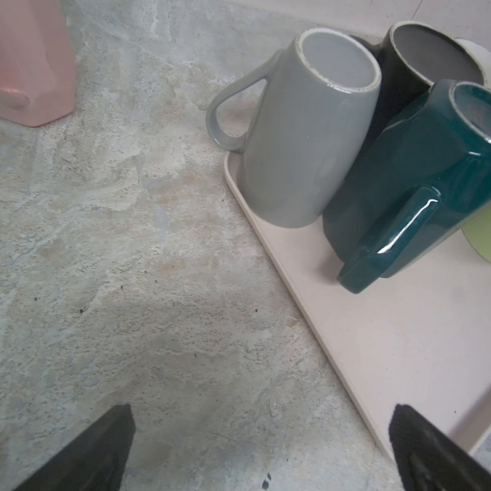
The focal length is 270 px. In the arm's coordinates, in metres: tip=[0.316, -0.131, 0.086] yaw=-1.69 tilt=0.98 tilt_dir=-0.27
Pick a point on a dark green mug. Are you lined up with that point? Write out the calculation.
Dark green mug: pixel (444, 157)
Going straight down, the gripper lands at: (228, 421)
Offset right in the picture ~ 0.092 m
Offset up in the picture ~ 0.112 m
Picture right, in the arm's axes = (cos(yaw), sin(yaw)) = (cos(-1.69), sin(-1.69)) = (-0.119, -0.993)
Picture up, in the arm's axes = (-sin(yaw), cos(yaw)) = (0.993, -0.119)
Move = offset right * picture right + offset up * picture up = 0.092 * (-0.119, -0.993) + 0.112 * (0.993, -0.119) = (0.100, -0.105) m
Goal = tip + move = (0.316, -0.131) + (0.100, -0.105) = (0.416, -0.236) m
Distance to move = sqrt(0.100**2 + (-0.105)**2) = 0.145 m
Lined up (within 0.02 m)? 0.145 >= 0.02, so no
